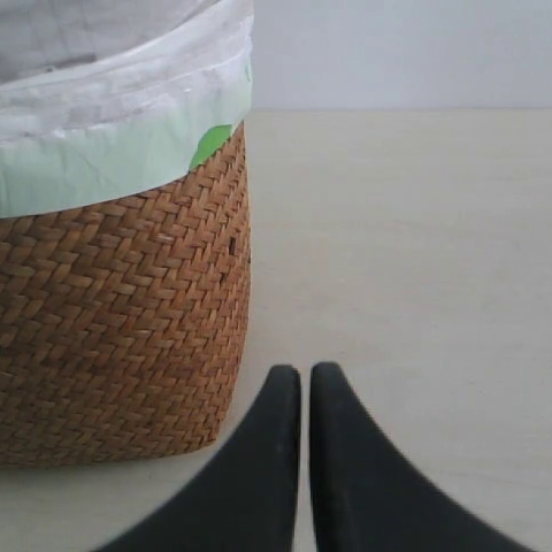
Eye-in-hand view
1. After a 0.3 meters push forward along its pointing axis, is the end effector still shy of the wicker wastebasket located at <93, 323>?
no
2. How far laterally do the gripper fingers have to travel to be aligned with the wicker wastebasket located at <93, 323>?
0.085 meters left
